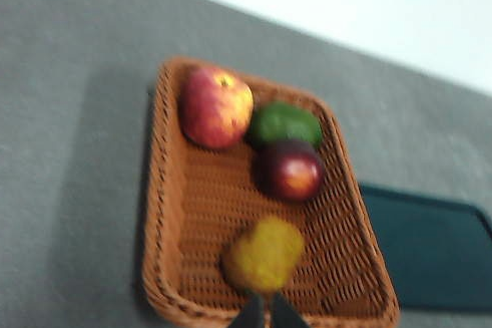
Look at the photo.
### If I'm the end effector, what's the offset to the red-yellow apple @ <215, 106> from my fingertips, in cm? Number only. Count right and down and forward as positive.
-4.9, -0.4, +31.2

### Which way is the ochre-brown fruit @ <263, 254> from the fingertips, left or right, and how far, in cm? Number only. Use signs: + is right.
-0.5

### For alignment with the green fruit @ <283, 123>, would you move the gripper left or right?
right

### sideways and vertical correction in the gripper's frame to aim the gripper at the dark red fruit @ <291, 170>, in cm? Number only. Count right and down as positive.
+2.0, +5.0

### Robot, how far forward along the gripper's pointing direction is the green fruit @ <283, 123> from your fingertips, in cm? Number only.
34.7

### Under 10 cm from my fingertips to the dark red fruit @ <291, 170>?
No.

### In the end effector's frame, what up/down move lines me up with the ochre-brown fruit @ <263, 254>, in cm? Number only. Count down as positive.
+8.8

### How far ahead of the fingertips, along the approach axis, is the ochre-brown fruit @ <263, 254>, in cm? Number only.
19.9

